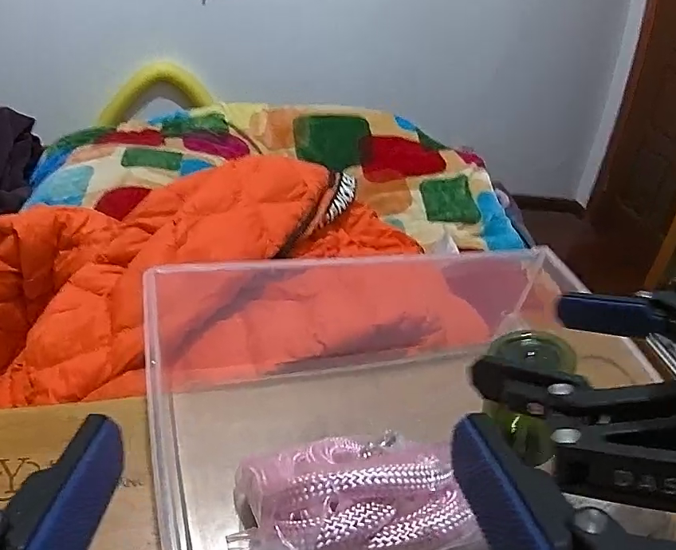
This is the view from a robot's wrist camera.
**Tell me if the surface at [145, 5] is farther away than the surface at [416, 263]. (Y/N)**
Y

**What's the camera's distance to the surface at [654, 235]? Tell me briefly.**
The depth of the surface at [654, 235] is 1.93 meters.

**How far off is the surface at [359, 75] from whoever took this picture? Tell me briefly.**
The surface at [359, 75] sits 1.77 meters from the camera.

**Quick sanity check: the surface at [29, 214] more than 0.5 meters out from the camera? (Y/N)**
N

